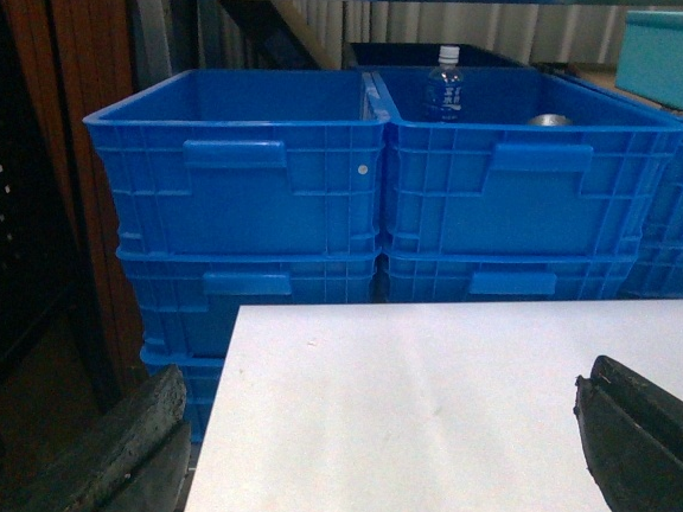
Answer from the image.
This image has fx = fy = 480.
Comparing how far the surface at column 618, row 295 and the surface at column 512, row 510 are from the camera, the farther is the surface at column 618, row 295.
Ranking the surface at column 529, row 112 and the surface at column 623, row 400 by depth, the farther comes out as the surface at column 529, row 112.
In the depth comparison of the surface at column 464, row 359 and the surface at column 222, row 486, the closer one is the surface at column 222, row 486.
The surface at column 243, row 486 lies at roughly 36 centimetres from the camera.
